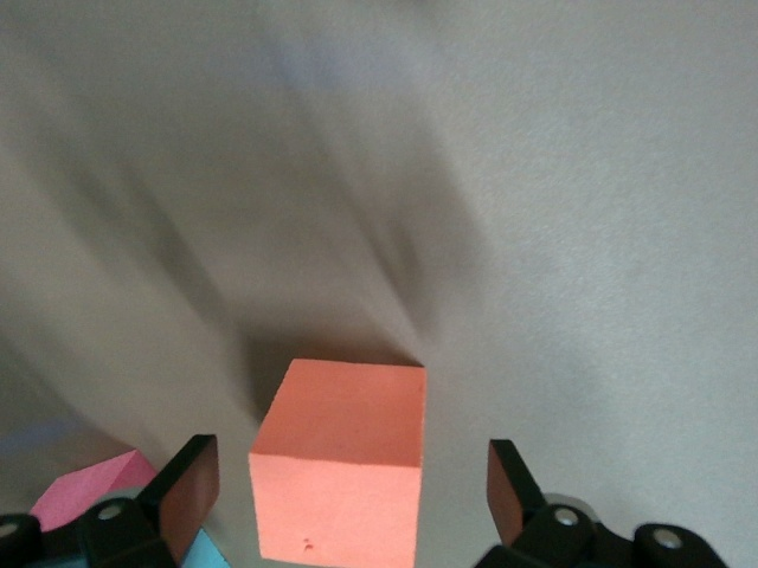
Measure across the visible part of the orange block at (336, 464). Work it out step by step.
Real span ≈ 5.9 cm
Endpoints: (249, 458), (420, 470)
Span in the image = sqrt((420 - 249)^2 + (470 - 458)^2) = 171 px
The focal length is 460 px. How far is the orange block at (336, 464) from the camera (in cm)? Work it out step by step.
Depth = focal length * real span / span in the image = 460 * 5.9 / 171 = 15.9 cm
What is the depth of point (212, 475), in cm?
14.7
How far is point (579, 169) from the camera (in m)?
0.165
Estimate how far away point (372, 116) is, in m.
0.163
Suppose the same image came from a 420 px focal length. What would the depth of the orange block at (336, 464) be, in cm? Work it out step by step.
Depth = focal length * real span / span in the image = 420 * 5.9 / 171 = 14.5 cm
